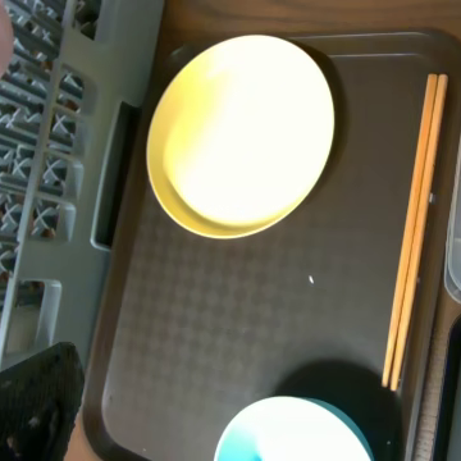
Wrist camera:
Q1. Need the left-right offset of the yellow plate at (241, 132) wrt the fingertips. (Unit: cm) Answer in a sentence.
A1. The side offset from the fingertips to the yellow plate at (241, 132) works out to 4.0 centimeters left.

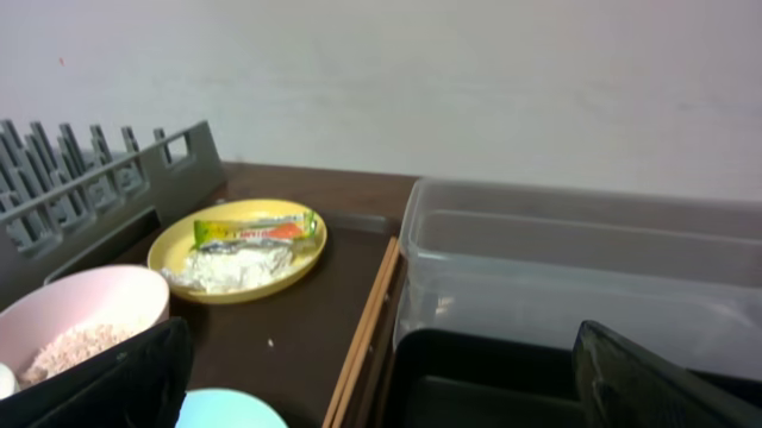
Q2. Need the left-right offset of the chopstick at (369, 319) wrt the fingertips. (Unit: cm) Answer in a sentence.
A2. The side offset from the fingertips to the chopstick at (369, 319) works out to 0.8 centimeters left.

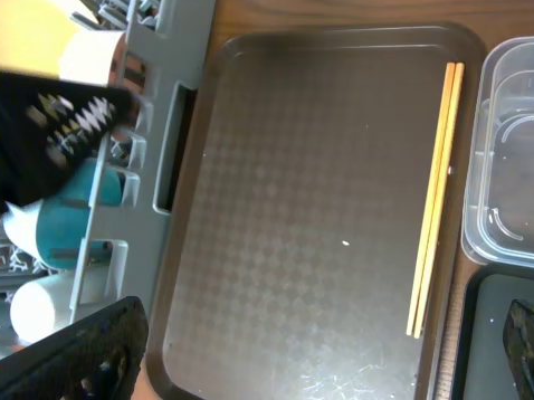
Q3. Need the left-right offset of the chopstick at (441, 180) wrt the fingertips. (Unit: cm) Answer in a sentence.
A3. The side offset from the fingertips to the chopstick at (441, 180) works out to 10.1 centimeters right.

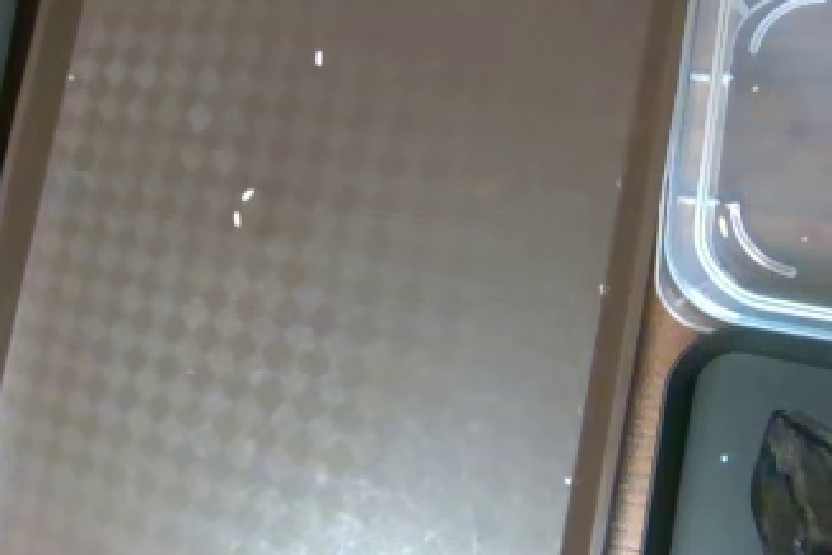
Q4. Need the left-right offset of the brown tray at (296, 383) wrt the fingertips. (Unit: cm) Answer in a sentence.
A4. The side offset from the fingertips to the brown tray at (296, 383) works out to 1.8 centimeters left.

